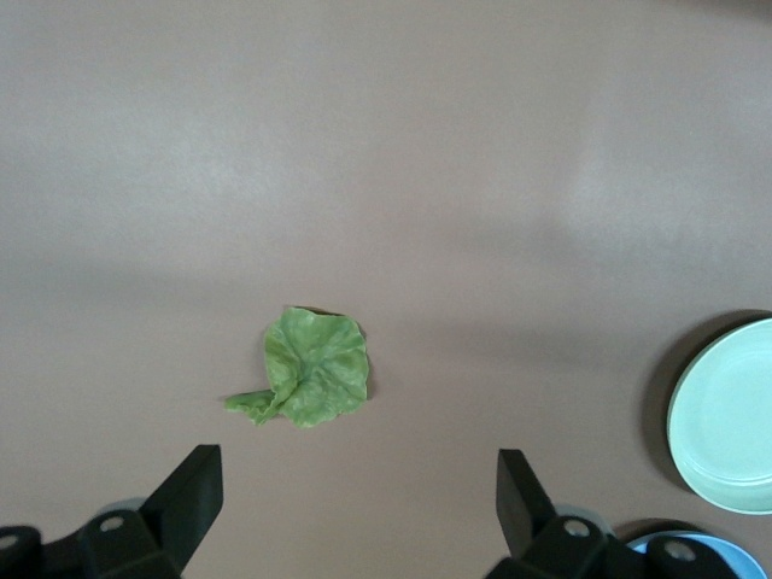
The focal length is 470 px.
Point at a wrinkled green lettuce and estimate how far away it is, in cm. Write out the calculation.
Position in the image: (317, 368)
Endpoints: (294, 422), (304, 309)
Span in the image = √((304 - 294)² + (422 - 309)²) = 113 px
Real span ≈ 10.5 cm
Depth = focal length · real span / span in the image = 470 · 10.5 / 113 = 43.7 cm
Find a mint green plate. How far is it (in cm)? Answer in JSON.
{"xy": [719, 416], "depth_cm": 44.6}
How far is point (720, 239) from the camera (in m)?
0.42
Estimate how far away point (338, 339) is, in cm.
42.9
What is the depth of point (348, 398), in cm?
43.8
